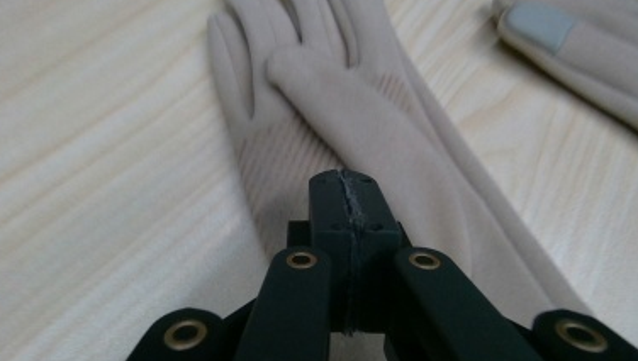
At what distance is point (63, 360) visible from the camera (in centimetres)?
10.5

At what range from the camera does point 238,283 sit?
0.120 m

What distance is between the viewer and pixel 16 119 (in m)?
0.137

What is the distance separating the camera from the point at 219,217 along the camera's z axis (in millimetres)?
128

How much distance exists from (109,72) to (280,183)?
3.73 inches

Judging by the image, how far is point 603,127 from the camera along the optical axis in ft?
0.534

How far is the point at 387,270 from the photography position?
77 mm

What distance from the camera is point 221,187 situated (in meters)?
0.133

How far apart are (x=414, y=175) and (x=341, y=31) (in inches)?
3.30

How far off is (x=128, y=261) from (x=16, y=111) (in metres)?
0.080

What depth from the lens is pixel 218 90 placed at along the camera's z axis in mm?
150

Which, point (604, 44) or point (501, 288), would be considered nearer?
point (501, 288)

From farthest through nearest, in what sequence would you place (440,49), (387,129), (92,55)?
1. (440,49)
2. (92,55)
3. (387,129)

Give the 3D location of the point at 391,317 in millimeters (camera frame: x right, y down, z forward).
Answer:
(15, 29, 77)

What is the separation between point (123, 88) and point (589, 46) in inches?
7.93

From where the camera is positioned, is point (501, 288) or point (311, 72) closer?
point (501, 288)

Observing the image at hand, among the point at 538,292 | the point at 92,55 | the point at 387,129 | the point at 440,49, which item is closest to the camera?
the point at 538,292

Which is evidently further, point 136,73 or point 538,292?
point 136,73

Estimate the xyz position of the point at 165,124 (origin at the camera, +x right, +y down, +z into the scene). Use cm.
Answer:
(-6.0, -2.2, 14.2)

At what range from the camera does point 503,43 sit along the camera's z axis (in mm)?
181

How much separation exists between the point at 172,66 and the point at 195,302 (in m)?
0.099

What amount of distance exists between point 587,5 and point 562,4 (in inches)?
0.51

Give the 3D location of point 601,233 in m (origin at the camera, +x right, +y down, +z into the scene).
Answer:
(0.106, 0.020, 0.140)
